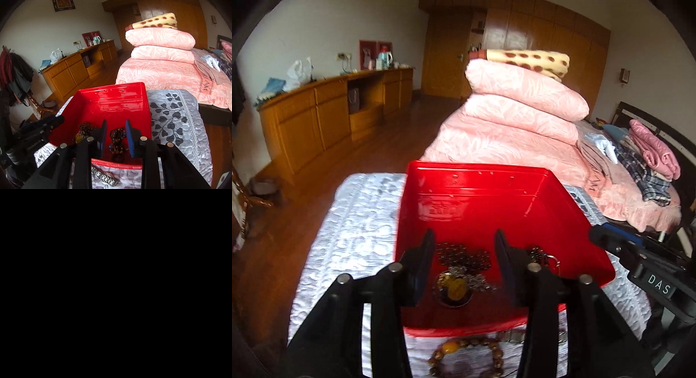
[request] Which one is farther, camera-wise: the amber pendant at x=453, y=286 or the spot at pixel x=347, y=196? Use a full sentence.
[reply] Between the amber pendant at x=453, y=286 and the spot at pixel x=347, y=196, the one lying at greater depth is the spot at pixel x=347, y=196.
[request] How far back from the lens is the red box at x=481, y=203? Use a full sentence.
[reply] From the lens, the red box at x=481, y=203 is about 30.6 cm away.
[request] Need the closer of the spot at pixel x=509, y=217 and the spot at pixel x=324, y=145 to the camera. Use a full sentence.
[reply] Of the spot at pixel x=509, y=217 and the spot at pixel x=324, y=145, the camera is closer to the spot at pixel x=509, y=217.
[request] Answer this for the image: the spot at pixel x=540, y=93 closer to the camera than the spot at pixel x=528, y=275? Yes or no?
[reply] No
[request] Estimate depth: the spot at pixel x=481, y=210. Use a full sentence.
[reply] From the lens, the spot at pixel x=481, y=210 is about 29.2 cm away.
